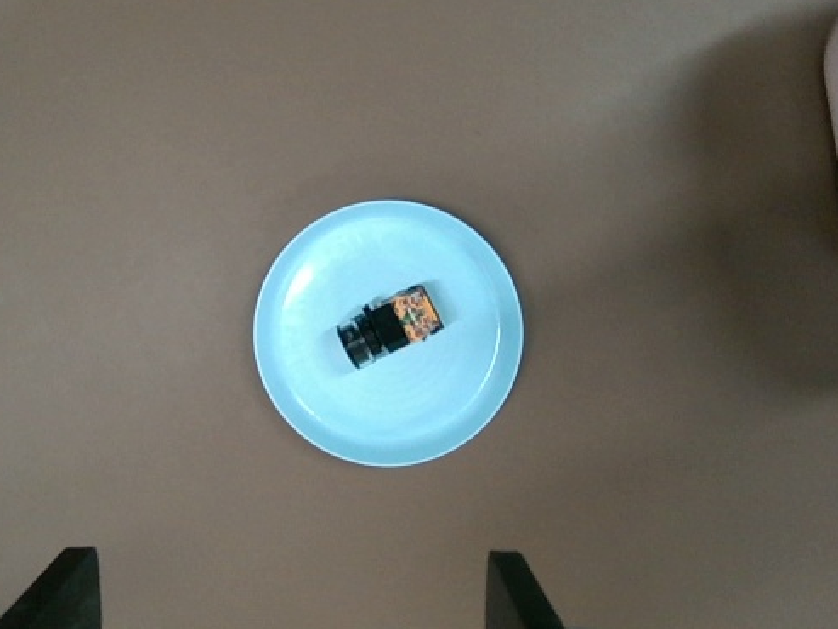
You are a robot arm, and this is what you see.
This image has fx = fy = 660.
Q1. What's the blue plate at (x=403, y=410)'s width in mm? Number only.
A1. 186

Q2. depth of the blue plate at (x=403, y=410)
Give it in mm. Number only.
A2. 475

